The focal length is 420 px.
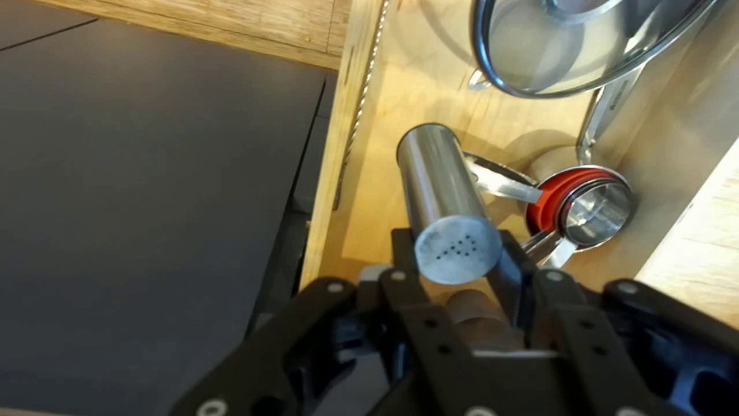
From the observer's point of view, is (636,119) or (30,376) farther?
(636,119)

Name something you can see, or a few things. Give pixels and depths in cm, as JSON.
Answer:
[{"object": "drawer", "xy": [369, 219], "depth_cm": 40.3}]

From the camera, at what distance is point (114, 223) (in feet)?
1.115

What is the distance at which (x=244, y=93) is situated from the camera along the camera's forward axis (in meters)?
0.638

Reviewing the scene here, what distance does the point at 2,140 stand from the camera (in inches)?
15.63

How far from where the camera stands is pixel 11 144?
39.5 centimetres

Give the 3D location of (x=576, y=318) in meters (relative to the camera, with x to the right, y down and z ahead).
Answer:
(0.047, 0.025, 0.098)

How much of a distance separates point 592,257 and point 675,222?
0.084 meters

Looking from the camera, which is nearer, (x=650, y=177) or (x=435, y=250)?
(x=435, y=250)

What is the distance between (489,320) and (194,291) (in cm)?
25.3

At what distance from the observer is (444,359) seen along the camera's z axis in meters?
0.085

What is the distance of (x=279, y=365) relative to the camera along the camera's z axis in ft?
0.291

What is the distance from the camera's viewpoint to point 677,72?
32.4 cm

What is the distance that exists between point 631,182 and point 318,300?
0.335 meters

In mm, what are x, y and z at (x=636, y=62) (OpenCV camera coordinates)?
(190, -106, 305)

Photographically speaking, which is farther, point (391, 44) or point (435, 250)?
point (391, 44)

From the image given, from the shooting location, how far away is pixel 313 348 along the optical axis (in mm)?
99

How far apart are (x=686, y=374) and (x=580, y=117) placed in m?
0.290
